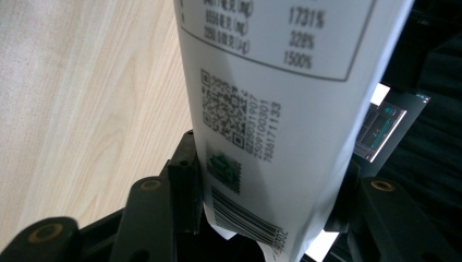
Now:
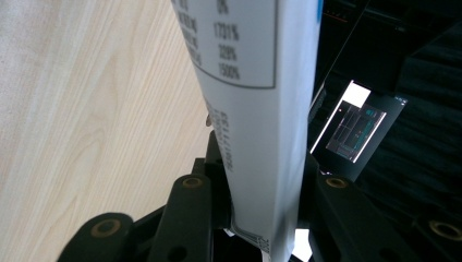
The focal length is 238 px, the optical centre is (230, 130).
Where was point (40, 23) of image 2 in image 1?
[63, 24]
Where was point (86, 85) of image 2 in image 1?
[107, 86]
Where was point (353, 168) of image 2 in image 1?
[371, 168]
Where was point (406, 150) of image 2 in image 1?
[428, 149]
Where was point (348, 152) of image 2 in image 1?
[364, 151]
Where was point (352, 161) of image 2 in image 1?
[369, 160]
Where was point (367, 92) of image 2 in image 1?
[386, 89]
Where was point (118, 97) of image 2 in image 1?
[137, 97]
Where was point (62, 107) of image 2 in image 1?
[83, 108]
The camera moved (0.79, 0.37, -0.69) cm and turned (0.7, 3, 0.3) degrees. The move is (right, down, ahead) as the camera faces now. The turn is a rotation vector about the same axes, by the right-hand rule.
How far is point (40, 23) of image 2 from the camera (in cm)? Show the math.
Same point in image 1: (63, 24)
Lens distortion: small
Corrected for the turn = (63, 24) rotated by (-0.7, -3, -0.3) degrees = (44, 24)
Shift in x = 44 - 40 = 4 px, too small to triangulate
Estimated depth: about 15.0 cm
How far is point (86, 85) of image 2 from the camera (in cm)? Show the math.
Same point in image 1: (107, 86)
Lens distortion: small
Corrected for the turn = (107, 86) rotated by (-0.7, -3, -0.3) degrees = (91, 88)
Shift in x = 91 - 86 = 5 px, too small to triangulate
Estimated depth: about 19.8 cm
